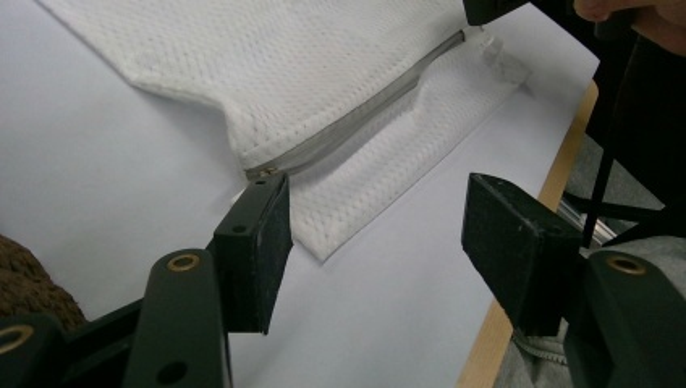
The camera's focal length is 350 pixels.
Is pixel (15, 225) at a shallower depth than pixel (518, 307)?
No.

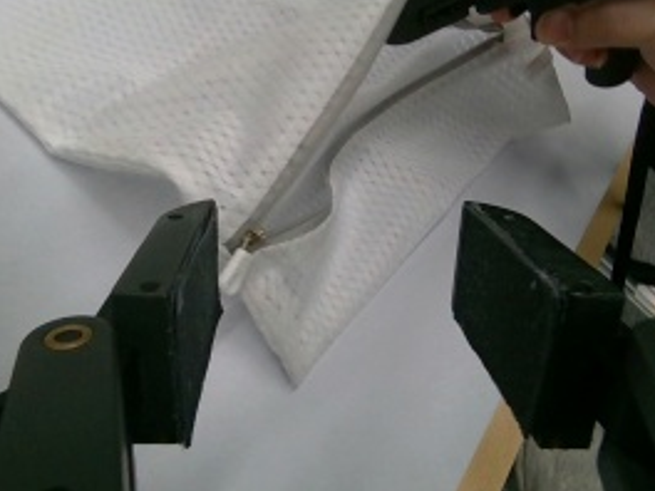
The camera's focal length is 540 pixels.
Is pixel (135, 88) at a shallower depth than pixel (388, 95)?
Yes.

